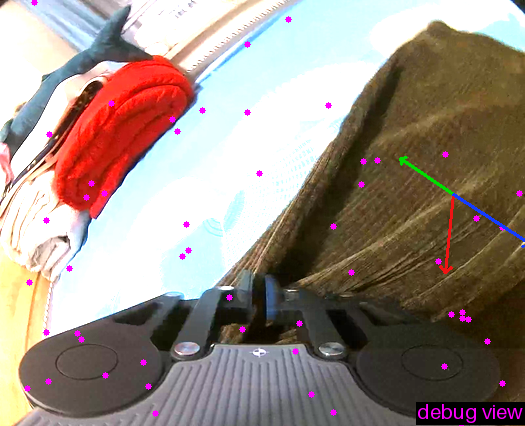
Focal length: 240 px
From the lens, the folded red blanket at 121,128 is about 58.8 cm away.
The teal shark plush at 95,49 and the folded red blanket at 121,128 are 35.4 cm apart.
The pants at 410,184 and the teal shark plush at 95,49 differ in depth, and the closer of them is the pants.
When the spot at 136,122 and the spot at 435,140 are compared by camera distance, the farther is the spot at 136,122.
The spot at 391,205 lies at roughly 14.4 cm from the camera.
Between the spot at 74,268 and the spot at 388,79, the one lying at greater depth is the spot at 74,268.
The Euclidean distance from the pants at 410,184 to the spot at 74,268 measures 103.7 cm.
